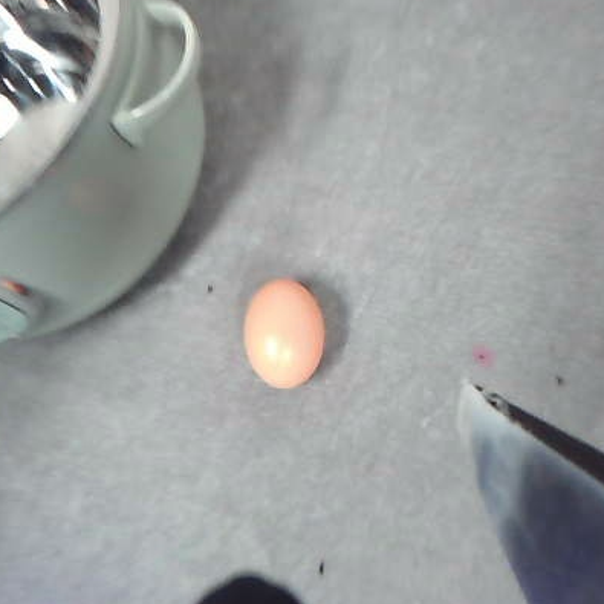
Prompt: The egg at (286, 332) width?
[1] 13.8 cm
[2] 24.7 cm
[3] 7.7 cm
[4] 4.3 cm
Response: 4

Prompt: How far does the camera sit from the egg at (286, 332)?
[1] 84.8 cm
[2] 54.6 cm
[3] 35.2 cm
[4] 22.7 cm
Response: 3

